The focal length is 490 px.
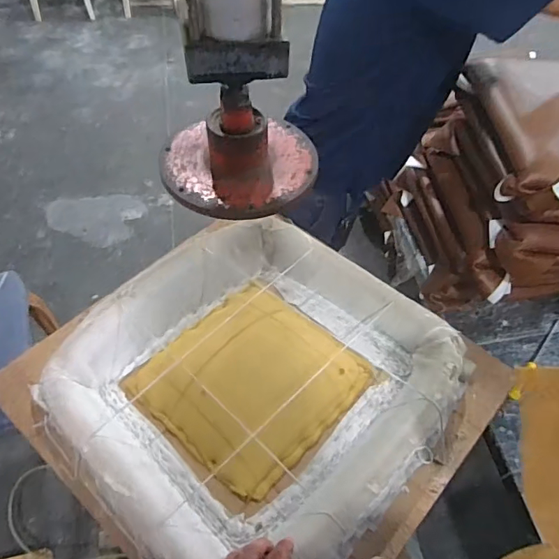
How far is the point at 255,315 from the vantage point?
0.842 meters

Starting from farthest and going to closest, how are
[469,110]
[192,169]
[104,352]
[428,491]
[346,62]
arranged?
[469,110] → [346,62] → [104,352] → [428,491] → [192,169]

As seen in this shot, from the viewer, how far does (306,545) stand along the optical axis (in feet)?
1.970

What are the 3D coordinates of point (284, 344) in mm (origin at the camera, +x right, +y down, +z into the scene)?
(9, 110, 810)

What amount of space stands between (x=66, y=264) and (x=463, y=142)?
1.881 m

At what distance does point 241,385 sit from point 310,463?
0.529ft

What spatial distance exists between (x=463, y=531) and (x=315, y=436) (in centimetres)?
122.2

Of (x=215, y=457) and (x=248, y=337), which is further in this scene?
(x=248, y=337)

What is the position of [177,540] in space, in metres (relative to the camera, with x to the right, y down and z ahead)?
(-0.130, 0.334, 0.610)

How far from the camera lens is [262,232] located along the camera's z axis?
967 mm

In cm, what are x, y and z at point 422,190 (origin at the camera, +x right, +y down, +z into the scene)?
(39.2, -24.2, 133.2)

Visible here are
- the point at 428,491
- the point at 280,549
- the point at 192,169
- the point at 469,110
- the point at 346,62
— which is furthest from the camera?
the point at 469,110

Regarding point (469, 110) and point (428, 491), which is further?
point (469, 110)

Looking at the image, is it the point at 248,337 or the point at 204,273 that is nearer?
the point at 248,337

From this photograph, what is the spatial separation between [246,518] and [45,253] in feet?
6.707

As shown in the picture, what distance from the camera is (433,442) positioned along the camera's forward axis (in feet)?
2.375

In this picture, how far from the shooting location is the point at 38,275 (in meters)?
2.312

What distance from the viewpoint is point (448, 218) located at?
1232 mm

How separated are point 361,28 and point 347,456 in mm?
711

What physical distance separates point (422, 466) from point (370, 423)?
101 mm

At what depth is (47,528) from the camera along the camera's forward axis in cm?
160.7

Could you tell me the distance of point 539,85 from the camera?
124.8 cm

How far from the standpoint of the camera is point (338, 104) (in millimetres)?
963
